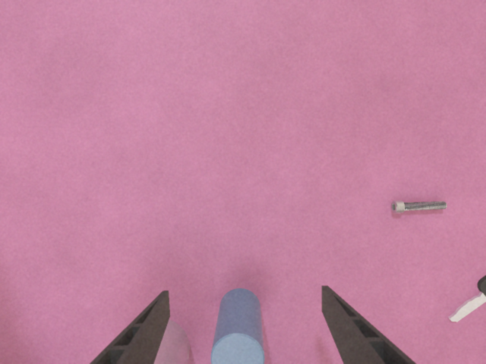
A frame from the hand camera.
(1) Which direction along each gripper axis, and how far, to get the fingertips on the surface at [220, 188], in inches? Round it.
Solution: 1 in to the left; 1 in up; 4 in forward
(2) Can you tell me the distance from the gripper's fingers to the cylinder located at [238, 330], in inches? Round it.
Solution: 2 in
(3) how much to nudge the hand left or right for the key located at [471, 302]
I need it in inches. Round it.
Solution: 7 in to the right
(4) camera image wise should i go up or down to be aiming at the key located at [471, 302]
Solution: down
